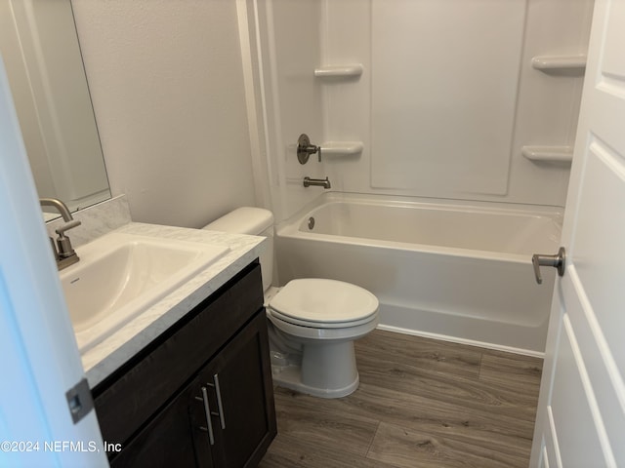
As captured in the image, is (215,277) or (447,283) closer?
(215,277)

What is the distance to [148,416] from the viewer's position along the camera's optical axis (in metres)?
1.07

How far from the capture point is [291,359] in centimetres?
225

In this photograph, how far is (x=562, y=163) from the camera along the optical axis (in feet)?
8.38

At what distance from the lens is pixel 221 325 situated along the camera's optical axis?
1.29 meters

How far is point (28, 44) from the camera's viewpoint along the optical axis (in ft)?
4.32

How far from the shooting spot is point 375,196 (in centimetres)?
306

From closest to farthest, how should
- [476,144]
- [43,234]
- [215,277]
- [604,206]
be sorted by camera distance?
[43,234], [604,206], [215,277], [476,144]

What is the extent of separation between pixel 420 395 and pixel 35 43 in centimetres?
189

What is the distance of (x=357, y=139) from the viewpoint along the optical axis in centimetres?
298

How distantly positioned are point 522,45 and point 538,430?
1.97 meters

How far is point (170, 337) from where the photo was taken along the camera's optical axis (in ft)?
3.62

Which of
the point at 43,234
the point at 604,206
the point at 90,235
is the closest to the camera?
the point at 43,234

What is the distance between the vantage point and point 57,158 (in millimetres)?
1433

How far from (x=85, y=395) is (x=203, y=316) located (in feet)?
1.96

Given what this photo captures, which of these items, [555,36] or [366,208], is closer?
[555,36]

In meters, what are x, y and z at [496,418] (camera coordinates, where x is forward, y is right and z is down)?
(1.91, 0.73, 0.74)

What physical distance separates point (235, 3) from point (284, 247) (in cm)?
119

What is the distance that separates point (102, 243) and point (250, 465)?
85cm

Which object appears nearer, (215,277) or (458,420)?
(215,277)

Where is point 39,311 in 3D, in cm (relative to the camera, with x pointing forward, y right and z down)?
(53, -30, 9)

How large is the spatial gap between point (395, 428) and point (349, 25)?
2156mm

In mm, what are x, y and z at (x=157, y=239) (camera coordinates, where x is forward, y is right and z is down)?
(1455, -471, 16)
